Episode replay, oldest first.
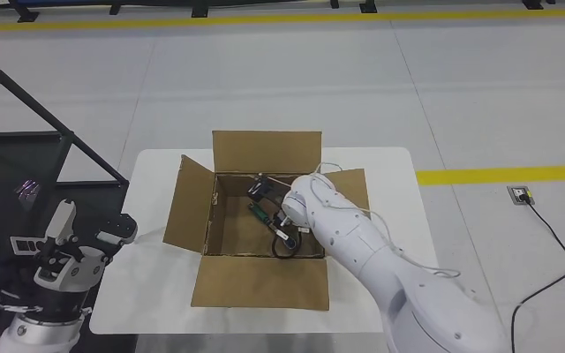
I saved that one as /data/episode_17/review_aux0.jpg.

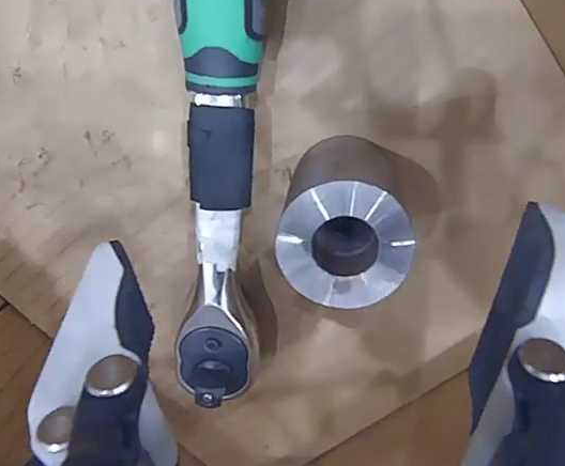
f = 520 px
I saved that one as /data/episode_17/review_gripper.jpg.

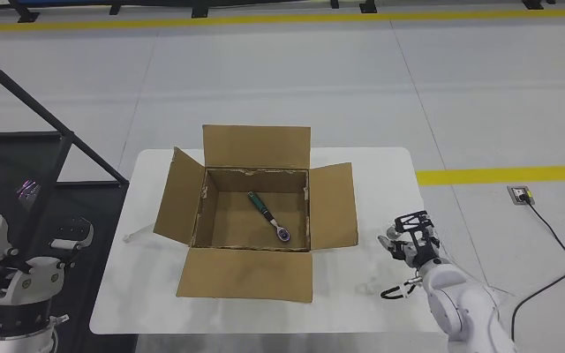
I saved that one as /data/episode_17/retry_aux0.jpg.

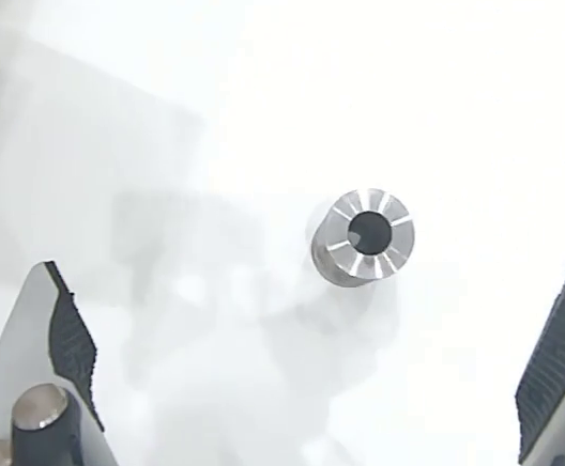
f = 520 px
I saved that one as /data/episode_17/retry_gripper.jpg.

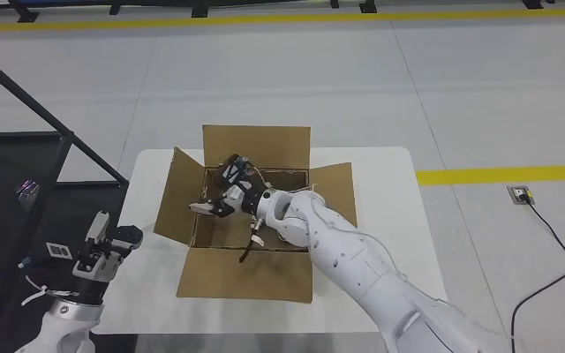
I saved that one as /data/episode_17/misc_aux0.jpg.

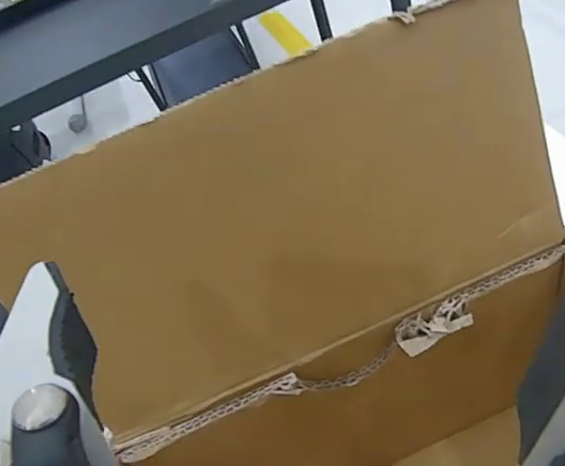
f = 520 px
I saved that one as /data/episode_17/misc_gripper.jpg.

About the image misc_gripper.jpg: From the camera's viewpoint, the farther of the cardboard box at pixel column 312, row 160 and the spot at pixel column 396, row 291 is the spot at pixel column 396, row 291.
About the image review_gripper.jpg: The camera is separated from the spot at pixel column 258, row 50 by 153 millimetres.
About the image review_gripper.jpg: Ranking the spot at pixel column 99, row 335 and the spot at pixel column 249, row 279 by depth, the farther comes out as the spot at pixel column 249, row 279.
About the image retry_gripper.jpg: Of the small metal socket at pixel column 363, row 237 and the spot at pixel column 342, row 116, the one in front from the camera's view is the small metal socket at pixel column 363, row 237.
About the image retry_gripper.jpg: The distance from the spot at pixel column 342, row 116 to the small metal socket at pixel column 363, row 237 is 76 millimetres.
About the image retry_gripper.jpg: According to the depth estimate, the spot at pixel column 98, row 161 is 264 millimetres from the camera.
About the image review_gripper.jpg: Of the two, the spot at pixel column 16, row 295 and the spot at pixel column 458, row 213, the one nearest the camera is the spot at pixel column 458, row 213.
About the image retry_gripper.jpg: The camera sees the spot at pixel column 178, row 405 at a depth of 249 millimetres.
